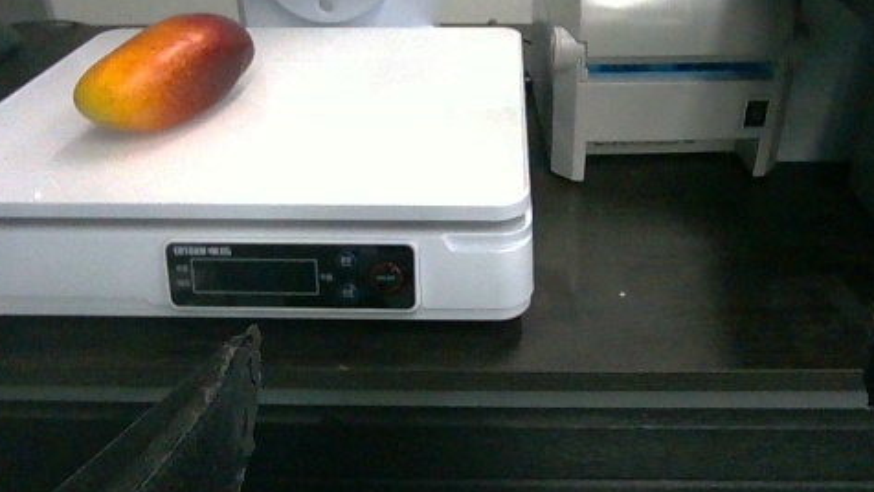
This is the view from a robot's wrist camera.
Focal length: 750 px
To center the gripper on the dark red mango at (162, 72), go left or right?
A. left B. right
A
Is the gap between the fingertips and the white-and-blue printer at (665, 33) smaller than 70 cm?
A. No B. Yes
B
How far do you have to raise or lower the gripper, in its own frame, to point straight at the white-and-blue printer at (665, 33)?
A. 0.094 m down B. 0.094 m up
A
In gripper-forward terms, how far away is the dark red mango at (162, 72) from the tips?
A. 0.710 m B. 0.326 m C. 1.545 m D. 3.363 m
B
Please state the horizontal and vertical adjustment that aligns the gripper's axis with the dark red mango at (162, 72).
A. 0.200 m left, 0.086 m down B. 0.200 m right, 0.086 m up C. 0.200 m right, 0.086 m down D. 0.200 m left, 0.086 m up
A
